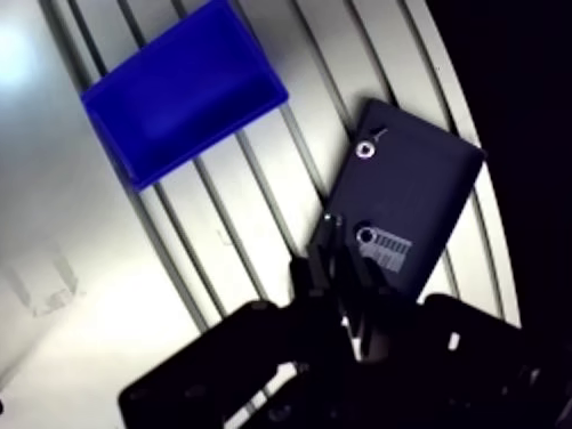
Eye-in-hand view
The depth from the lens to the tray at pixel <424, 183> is 42.5 centimeters.
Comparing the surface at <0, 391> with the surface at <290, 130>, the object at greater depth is the surface at <0, 391>.
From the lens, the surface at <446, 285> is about 46.1 centimeters away.
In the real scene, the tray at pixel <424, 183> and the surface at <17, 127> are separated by 43.5 centimeters, point to point.
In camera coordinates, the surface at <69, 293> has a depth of 45.9 centimeters.
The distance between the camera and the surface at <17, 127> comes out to 40.6 centimeters.
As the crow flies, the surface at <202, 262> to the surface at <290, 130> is 16.5 centimeters.
